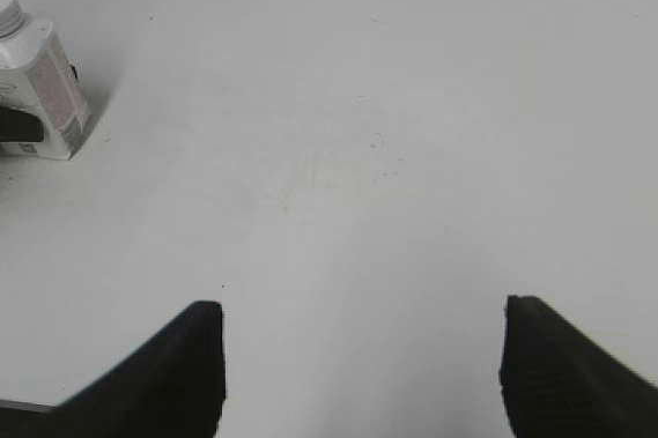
Which side of the bottle @ (x=39, y=87) do I nudge, right or left, so it ends up farther from the middle of the image?

right

Swiping the round white cap @ (x=12, y=13) toward the gripper: right or left, from the camera's view?

right

